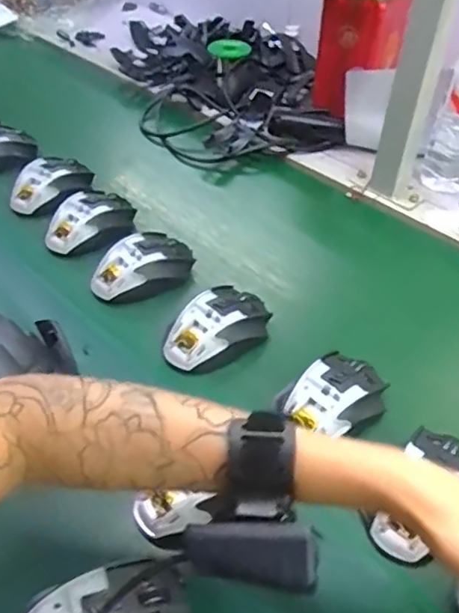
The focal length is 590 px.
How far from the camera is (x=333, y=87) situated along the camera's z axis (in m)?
0.85

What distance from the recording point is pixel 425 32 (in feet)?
2.08

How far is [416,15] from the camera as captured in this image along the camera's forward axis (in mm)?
627

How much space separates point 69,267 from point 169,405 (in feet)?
1.25

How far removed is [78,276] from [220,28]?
68.3cm

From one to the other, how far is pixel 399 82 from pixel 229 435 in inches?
20.76

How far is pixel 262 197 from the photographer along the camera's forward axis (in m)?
0.82

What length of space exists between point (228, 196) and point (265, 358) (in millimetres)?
304

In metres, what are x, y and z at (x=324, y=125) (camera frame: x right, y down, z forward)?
(0.136, -0.261, 0.862)

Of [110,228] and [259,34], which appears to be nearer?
[110,228]

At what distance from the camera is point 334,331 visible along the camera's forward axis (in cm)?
97.6

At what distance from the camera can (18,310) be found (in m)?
0.63

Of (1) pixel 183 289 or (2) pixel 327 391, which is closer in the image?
(2) pixel 327 391

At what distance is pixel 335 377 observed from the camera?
50.3cm

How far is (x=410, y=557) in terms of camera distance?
1.388ft

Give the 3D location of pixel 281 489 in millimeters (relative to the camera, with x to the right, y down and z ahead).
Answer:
(28, 97, 309)

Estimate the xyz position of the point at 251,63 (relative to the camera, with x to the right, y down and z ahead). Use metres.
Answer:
(0.036, -0.400, 0.987)

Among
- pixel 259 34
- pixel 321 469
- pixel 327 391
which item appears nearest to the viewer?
pixel 321 469

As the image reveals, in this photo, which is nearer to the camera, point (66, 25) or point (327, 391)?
point (327, 391)

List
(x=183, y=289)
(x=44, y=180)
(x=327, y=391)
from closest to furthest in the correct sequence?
(x=327, y=391)
(x=183, y=289)
(x=44, y=180)

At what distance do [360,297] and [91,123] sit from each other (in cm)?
67.2

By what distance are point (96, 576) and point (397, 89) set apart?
59.9cm

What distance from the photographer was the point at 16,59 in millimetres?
1141
